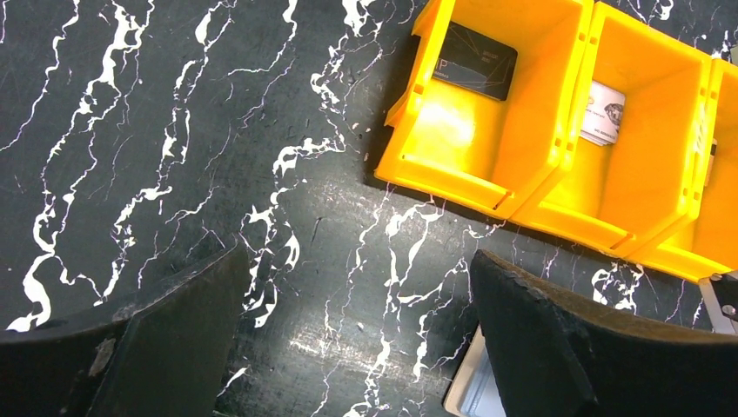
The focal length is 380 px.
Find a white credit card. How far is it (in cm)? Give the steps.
Location: (603, 115)
Opposite edges: (597, 143), (609, 88)
Size in the image = √((609 - 597)² + (143 - 88)²) = 56 px
Actual size ≈ 5.7 cm
Depth = focal length · actual size / size in the image = 380 · 5.7 / 56 = 38.7 cm
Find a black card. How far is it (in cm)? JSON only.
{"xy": [475, 64], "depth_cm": 34.3}
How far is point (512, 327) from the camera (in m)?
0.108
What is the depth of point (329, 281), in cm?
31.2
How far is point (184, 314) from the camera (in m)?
0.098
